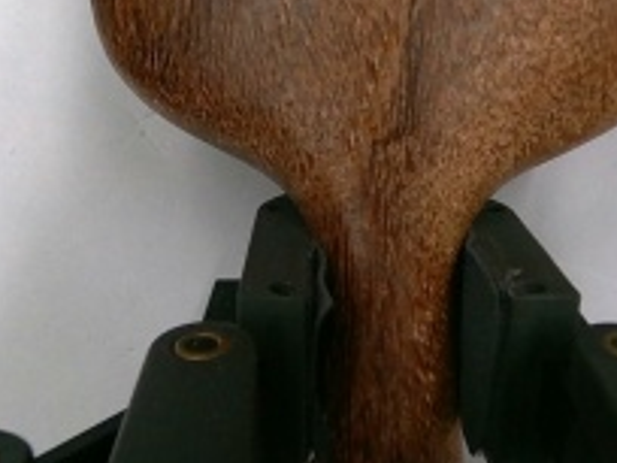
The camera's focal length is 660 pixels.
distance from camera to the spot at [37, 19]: 12 cm
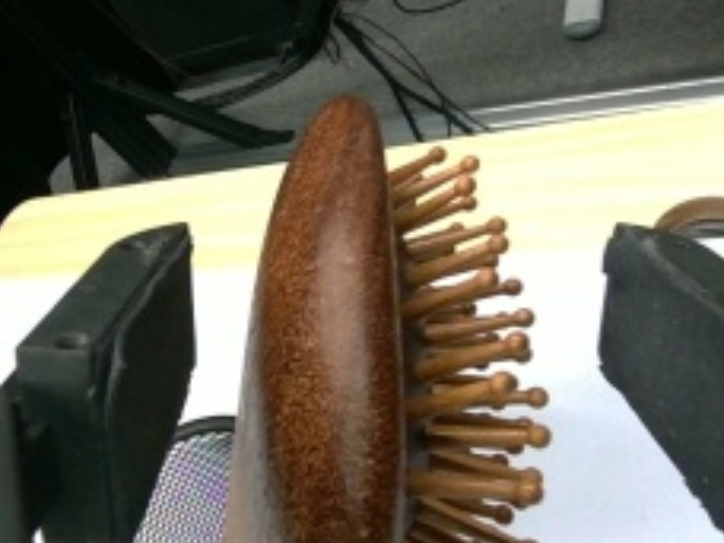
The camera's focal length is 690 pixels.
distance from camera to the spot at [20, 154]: 151 cm
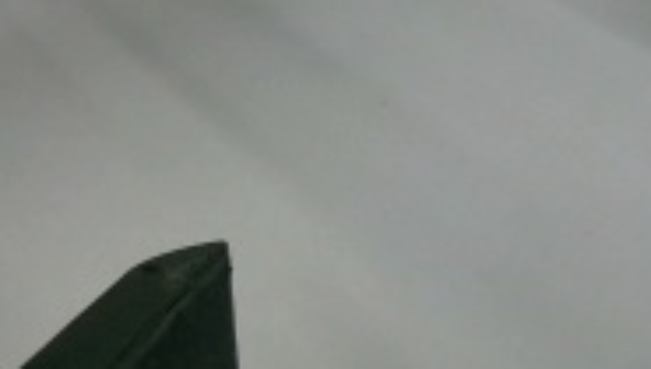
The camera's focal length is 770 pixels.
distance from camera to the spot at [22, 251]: 22 cm
